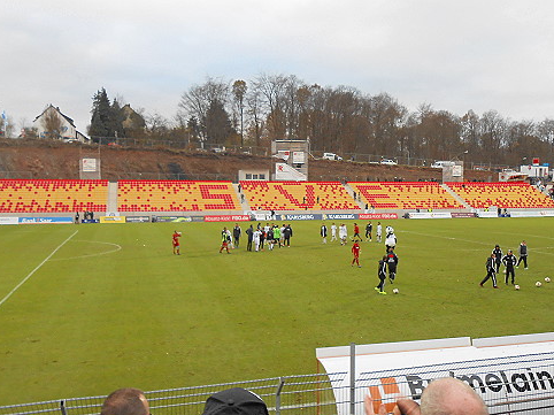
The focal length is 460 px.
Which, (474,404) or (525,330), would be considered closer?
(474,404)

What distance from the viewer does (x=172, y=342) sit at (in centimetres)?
1196

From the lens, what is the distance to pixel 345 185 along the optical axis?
221ft

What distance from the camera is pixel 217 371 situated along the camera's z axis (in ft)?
32.5

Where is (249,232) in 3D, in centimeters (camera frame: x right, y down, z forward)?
(-166, 156, 2850)

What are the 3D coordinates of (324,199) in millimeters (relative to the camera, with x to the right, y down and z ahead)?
(6266, -1045, 60809)

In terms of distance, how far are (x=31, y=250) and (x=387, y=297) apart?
21627 millimetres

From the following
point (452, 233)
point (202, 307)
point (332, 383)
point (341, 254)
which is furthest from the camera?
point (452, 233)

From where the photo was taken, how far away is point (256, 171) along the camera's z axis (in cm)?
7054

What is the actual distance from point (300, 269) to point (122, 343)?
1117 centimetres

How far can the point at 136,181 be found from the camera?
201ft

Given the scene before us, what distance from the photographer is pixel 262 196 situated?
196ft

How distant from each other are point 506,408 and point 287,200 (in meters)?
52.8

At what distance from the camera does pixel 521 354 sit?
7138mm

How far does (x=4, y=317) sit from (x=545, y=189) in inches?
2930

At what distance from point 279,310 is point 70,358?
20.6 ft

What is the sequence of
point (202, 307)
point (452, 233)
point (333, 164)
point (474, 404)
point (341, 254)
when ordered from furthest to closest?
1. point (333, 164)
2. point (452, 233)
3. point (341, 254)
4. point (202, 307)
5. point (474, 404)

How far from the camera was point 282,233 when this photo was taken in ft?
110

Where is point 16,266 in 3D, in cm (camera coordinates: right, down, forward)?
(-1255, 283, 2226)

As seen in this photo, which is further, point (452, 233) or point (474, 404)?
point (452, 233)

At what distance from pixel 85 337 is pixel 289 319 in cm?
568

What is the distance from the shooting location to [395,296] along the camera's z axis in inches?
659

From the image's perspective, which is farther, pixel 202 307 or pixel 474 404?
pixel 202 307
